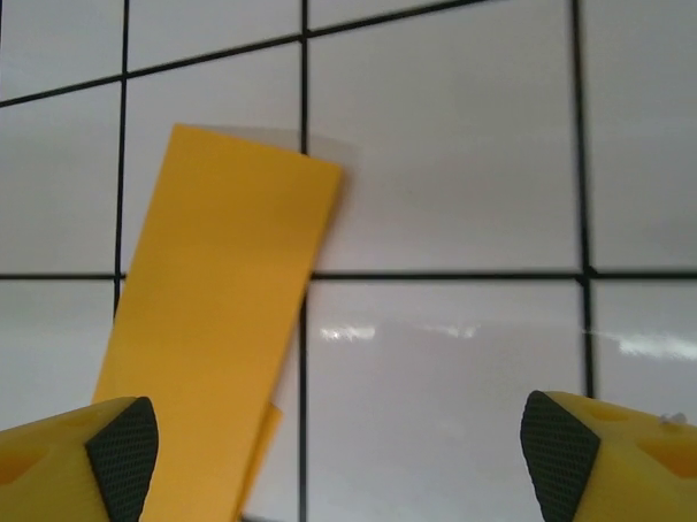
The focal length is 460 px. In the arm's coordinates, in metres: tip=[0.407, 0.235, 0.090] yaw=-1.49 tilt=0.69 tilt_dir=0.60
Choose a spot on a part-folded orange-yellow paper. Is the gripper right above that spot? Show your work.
Part-folded orange-yellow paper: at (238, 217)
Going straight down, the gripper lands at: (418, 370)
Offset right in the image ≈ -0.073 m
Offset up in the image ≈ 0.062 m
Image right, in the arm's axes = (cos(yaw), sin(yaw)) = (cos(-1.49), sin(-1.49)) = (0.081, -0.997)
Image up, in the arm's axes = (-sin(yaw), cos(yaw)) = (0.997, 0.081)
Move = offset right × image right + offset up × image up = -0.073 × (0.081, -0.997) + 0.062 × (0.997, 0.081) = (0.056, 0.078) m
Target = tip + move = (0.407, 0.235) + (0.056, 0.078) = (0.463, 0.313) m
Length of the move = √(0.056² + 0.078²) = 0.096 m
Lined up (within 0.02 m)? 0.096 ≥ 0.02, so no
